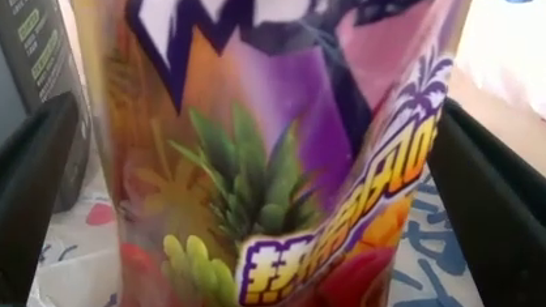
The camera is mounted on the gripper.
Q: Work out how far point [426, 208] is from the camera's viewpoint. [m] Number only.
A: 0.157
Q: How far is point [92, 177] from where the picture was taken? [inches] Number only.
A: 6.4
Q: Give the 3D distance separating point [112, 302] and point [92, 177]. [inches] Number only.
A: 2.2
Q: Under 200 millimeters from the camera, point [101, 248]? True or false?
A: true
